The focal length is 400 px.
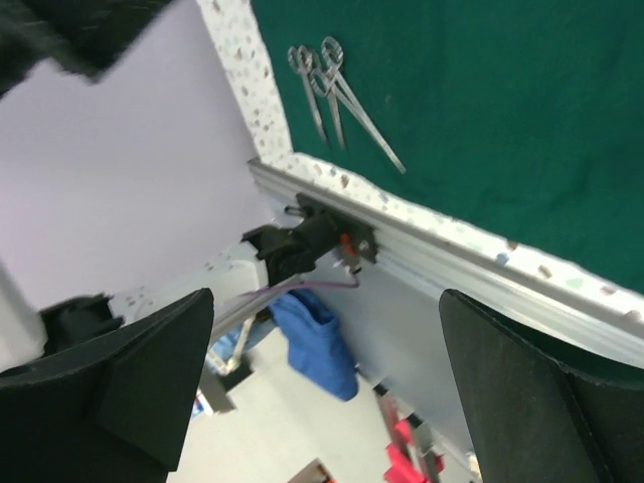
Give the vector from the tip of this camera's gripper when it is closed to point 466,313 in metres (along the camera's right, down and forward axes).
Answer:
(0.043, 0.002, -0.028)

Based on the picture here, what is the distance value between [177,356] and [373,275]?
21.36 inches

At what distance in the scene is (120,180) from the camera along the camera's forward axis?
70.2 cm

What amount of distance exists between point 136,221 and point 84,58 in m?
0.531

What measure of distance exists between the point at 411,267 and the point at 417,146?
0.639 ft

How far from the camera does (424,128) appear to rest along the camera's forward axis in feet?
1.200

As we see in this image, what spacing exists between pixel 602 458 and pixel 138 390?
0.093 m

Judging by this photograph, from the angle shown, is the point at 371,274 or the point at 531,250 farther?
the point at 371,274

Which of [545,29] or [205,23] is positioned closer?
[545,29]

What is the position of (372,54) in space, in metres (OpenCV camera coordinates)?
(0.040, -0.180, 0.367)

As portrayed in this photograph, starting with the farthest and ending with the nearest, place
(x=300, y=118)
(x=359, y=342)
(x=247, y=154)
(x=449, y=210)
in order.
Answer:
1. (x=359, y=342)
2. (x=247, y=154)
3. (x=300, y=118)
4. (x=449, y=210)

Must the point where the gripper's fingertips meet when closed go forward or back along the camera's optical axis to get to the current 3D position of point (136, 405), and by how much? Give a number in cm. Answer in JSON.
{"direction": "back", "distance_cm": 6.0}

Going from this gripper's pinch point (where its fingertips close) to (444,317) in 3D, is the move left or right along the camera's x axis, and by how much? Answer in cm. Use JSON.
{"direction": "right", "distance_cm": 4.3}

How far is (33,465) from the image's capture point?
6.3 cm

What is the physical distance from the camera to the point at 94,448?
0.074 meters

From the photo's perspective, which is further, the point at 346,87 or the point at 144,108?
the point at 144,108

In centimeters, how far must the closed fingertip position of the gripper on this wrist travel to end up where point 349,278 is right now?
58.8

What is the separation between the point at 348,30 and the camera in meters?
0.376

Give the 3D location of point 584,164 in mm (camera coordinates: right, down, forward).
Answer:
(169, -55, 260)

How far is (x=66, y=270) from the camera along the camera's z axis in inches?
27.68

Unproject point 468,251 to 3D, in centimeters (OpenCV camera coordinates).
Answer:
(14.7, 0.4, 42.0)

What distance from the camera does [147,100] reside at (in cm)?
68.1

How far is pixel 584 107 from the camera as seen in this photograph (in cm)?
24.2

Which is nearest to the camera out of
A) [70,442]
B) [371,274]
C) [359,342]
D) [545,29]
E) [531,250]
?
[70,442]

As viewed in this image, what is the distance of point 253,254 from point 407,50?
1.077ft

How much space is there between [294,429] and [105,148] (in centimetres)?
200.0

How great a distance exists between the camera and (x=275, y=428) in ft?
7.470
